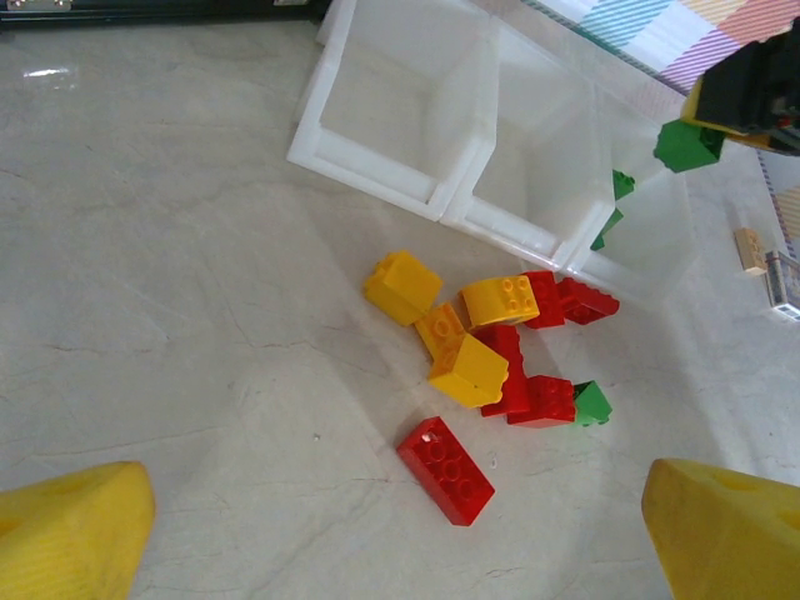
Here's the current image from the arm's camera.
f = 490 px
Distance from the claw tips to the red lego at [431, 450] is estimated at 9.2 in.
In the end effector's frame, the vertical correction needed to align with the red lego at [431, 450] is 6.0 in down.
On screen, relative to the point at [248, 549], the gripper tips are higher.
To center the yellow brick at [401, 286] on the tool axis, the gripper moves 0.2 in right and 2.5 in down.
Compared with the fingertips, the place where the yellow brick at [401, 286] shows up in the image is higher.
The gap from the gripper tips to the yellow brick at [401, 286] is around 9.6 in.
